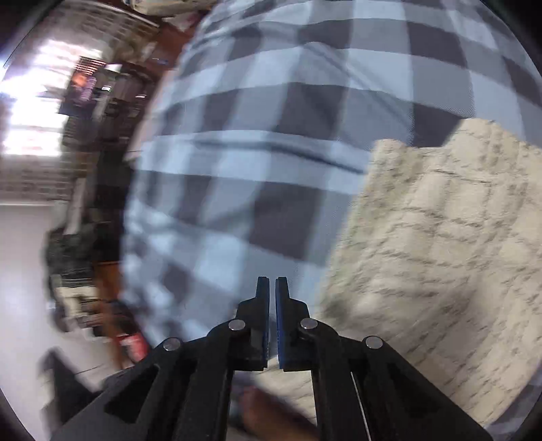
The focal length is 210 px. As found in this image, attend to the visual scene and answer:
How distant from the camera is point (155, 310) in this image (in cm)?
27.7

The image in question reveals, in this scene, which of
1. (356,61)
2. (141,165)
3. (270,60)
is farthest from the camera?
(141,165)

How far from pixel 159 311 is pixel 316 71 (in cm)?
37.4

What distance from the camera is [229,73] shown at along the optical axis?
21.0cm

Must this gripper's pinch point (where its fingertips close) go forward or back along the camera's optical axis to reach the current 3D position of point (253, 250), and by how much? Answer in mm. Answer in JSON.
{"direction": "forward", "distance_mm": 57}

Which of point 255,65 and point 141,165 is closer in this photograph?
point 255,65

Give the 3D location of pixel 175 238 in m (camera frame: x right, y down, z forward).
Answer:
(-0.123, 0.011, 0.248)

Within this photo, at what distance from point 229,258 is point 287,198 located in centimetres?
8.3

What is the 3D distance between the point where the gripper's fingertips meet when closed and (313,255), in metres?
0.05

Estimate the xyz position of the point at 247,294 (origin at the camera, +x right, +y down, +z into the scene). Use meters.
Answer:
(-0.022, 0.060, 0.189)

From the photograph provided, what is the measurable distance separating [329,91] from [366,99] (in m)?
0.04

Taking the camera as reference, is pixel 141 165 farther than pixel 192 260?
Yes

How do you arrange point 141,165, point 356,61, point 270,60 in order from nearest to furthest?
point 356,61 < point 270,60 < point 141,165

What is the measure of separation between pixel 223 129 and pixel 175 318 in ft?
0.83

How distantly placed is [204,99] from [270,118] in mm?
120

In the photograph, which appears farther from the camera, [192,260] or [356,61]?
[192,260]

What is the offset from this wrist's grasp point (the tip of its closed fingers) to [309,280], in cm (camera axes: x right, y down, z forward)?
(2.8, 0.3, 3.0)

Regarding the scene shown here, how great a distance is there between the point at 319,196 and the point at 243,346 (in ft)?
0.39

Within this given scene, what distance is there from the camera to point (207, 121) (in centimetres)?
22.4

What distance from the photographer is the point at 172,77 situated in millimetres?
281

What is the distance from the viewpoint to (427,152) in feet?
0.32

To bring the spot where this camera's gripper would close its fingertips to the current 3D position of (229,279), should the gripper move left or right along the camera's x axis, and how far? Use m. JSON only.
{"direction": "left", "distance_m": 0.042}

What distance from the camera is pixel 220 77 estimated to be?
0.22m

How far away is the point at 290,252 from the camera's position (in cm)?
16.8

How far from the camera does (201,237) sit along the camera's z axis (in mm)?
223

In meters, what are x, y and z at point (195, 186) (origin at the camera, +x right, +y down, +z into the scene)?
(-0.088, -0.051, 0.229)

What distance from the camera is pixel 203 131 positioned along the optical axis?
0.23 meters
